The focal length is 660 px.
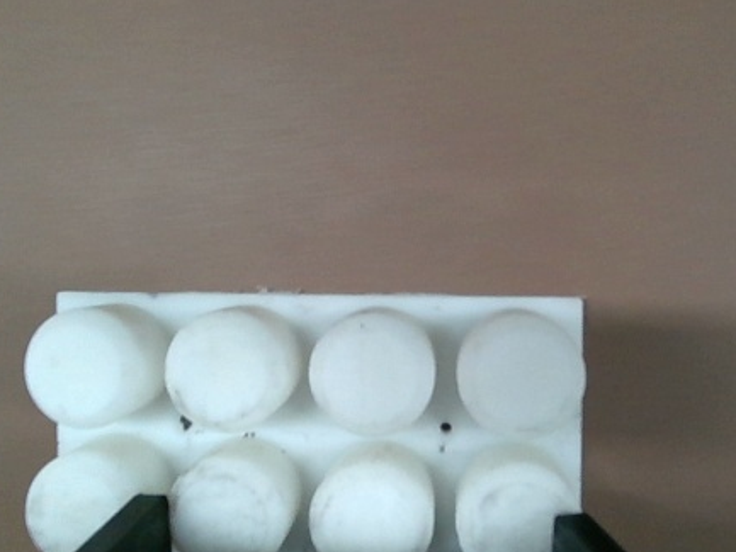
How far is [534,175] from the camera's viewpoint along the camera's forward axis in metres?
0.155

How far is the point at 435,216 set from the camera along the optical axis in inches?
6.20

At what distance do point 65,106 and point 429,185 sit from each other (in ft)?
0.310

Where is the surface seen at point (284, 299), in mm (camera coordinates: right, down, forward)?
(-19, 5, 151)

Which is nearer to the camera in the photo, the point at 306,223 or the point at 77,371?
the point at 77,371

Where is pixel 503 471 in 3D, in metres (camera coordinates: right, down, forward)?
(0.028, 0.040, 0.133)

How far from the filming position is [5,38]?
0.566ft

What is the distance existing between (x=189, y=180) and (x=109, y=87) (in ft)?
0.104

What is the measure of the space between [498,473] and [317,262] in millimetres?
65

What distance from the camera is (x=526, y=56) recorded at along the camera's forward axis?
0.508ft

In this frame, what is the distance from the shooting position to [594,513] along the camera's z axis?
0.511 ft

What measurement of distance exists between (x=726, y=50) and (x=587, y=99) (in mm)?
35

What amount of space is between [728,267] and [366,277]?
0.086 m

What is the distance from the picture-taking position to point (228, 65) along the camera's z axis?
0.537 feet

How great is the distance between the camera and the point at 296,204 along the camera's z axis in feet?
0.531

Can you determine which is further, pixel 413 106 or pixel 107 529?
pixel 413 106

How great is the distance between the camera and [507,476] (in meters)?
0.132

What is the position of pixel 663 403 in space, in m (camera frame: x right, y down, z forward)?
(0.070, 0.030, 0.151)

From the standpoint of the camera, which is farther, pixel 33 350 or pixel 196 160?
pixel 196 160

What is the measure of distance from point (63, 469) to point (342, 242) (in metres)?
0.077

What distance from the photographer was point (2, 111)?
0.173 meters
